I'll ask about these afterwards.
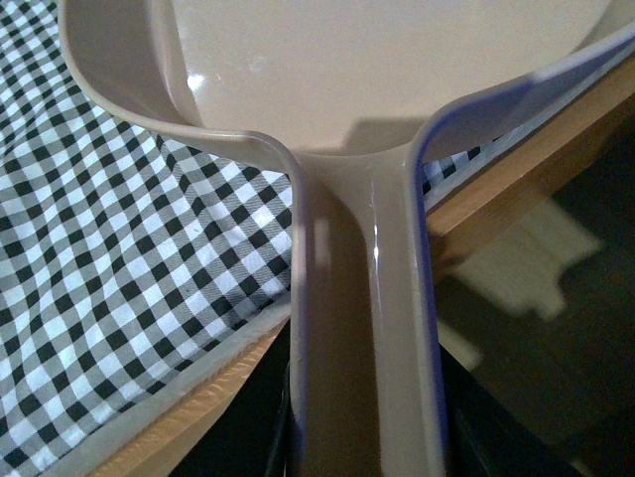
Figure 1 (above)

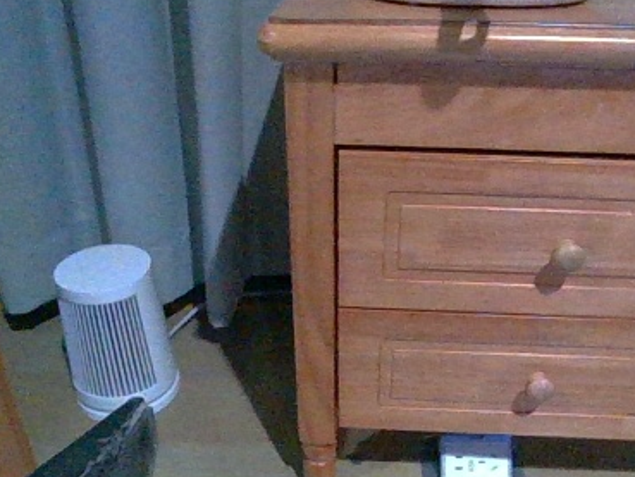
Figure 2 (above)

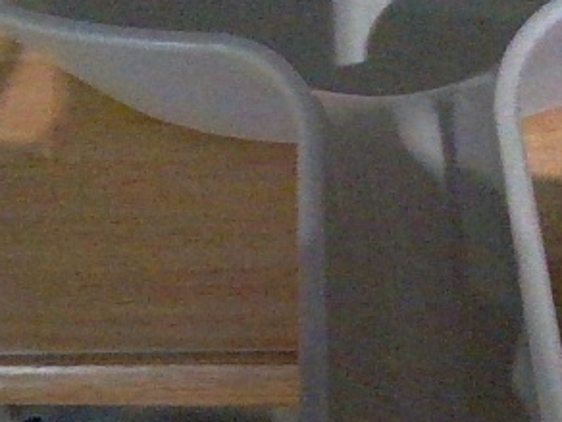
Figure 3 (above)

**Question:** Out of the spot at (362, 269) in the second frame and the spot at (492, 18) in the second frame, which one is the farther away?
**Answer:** The spot at (362, 269) in the second frame

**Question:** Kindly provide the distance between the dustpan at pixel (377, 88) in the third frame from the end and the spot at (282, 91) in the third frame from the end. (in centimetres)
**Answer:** 4.3 centimetres

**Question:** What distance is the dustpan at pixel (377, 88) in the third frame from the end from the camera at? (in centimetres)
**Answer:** 16.8 centimetres

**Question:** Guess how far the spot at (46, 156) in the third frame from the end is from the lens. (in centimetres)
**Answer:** 28.9 centimetres

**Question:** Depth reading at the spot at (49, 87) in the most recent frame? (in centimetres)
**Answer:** 19.5 centimetres

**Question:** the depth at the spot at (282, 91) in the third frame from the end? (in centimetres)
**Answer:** 17.9 centimetres

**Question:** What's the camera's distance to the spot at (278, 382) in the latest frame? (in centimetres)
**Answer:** 16.6 centimetres

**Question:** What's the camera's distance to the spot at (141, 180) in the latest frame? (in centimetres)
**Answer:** 18.3 centimetres

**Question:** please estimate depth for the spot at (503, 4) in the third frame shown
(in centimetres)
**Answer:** 18.2 centimetres

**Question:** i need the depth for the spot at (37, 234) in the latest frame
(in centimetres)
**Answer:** 18.4 centimetres

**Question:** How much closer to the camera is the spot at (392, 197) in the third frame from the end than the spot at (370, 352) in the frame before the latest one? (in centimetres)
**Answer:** 53.9 centimetres

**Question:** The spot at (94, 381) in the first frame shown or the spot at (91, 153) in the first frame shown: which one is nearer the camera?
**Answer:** The spot at (94, 381) in the first frame shown

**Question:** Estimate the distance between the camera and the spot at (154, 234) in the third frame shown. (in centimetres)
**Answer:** 17.8 centimetres

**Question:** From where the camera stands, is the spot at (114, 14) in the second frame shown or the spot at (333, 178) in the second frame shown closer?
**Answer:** The spot at (333, 178) in the second frame shown

